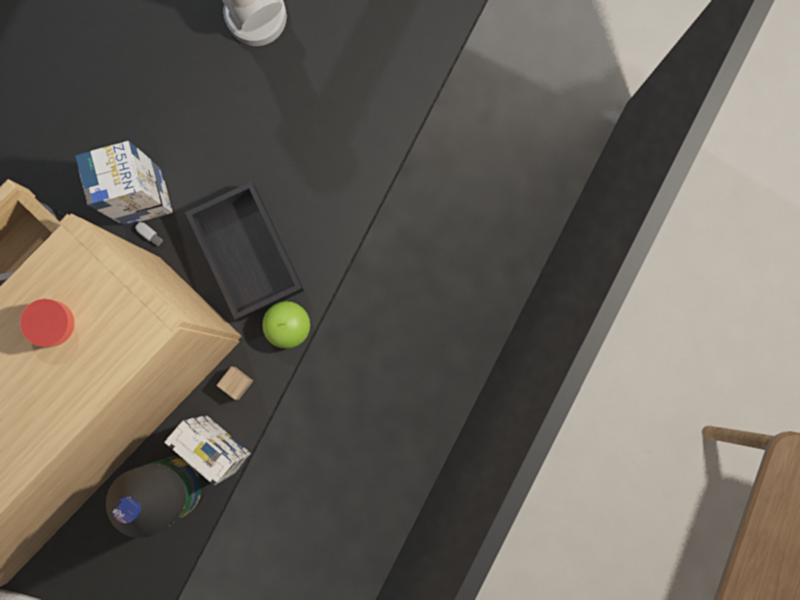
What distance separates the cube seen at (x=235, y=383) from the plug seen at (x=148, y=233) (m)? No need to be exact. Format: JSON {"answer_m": 0.3}
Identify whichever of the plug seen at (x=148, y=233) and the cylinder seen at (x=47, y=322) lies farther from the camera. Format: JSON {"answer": "plug"}
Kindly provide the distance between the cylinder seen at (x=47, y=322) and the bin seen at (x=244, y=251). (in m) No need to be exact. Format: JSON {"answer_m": 0.5}
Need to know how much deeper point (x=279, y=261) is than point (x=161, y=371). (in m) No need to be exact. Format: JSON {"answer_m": 0.3}
